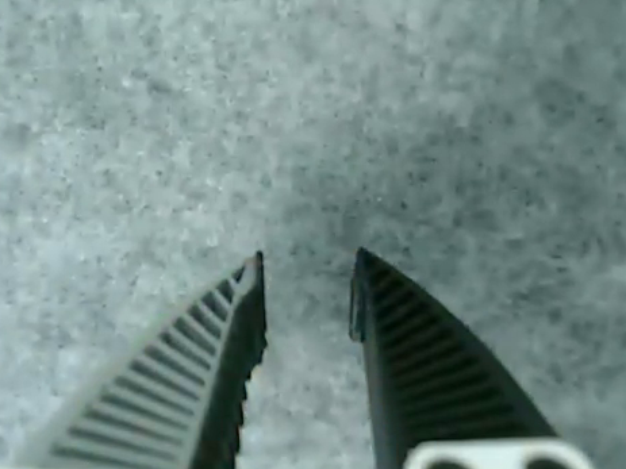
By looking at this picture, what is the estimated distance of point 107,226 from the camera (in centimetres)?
15.6

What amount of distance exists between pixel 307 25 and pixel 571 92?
0.06 metres

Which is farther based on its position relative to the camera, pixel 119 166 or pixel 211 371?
pixel 119 166

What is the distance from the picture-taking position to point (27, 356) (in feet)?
0.53

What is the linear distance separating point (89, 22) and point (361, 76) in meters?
0.07

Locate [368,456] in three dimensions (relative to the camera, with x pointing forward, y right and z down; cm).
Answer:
(16.1, 1.4, 5.6)

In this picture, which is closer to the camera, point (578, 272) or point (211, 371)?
point (211, 371)

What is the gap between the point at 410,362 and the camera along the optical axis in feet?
0.34

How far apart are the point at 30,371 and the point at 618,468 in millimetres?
149

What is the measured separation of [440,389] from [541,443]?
0.02 metres

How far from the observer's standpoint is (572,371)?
150mm

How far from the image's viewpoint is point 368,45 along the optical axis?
0.14 m

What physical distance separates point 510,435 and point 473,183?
0.07m

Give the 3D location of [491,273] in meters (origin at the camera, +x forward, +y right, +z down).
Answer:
(0.147, 0.042, 0.009)

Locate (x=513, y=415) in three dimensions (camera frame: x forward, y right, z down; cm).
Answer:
(9.0, 2.9, 2.6)

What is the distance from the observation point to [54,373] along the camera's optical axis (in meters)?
0.16

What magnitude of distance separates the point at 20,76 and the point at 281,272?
3.20 inches

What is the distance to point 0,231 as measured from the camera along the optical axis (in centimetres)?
15.8

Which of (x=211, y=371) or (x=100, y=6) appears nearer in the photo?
(x=211, y=371)

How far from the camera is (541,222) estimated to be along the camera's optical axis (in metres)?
0.14

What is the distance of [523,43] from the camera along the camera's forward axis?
0.445 feet
